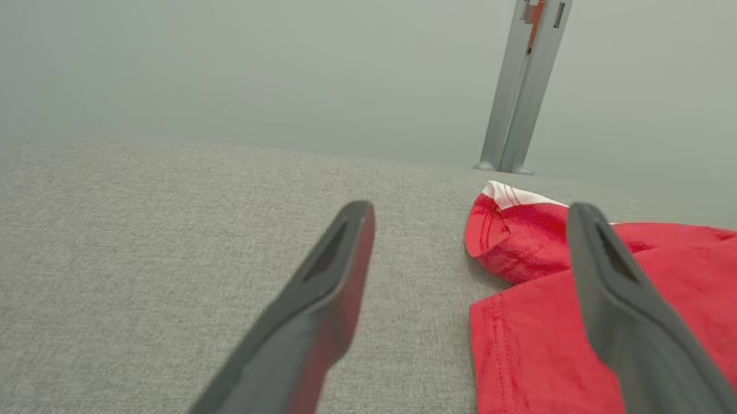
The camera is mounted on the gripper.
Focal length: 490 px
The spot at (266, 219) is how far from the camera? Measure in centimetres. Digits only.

34.1

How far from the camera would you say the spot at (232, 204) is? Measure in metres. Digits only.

0.355

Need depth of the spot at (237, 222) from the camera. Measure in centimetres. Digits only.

33.5

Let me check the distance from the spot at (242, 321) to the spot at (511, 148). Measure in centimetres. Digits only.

59.4

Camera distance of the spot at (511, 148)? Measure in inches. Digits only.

29.8

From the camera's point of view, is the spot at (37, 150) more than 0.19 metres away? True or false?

True

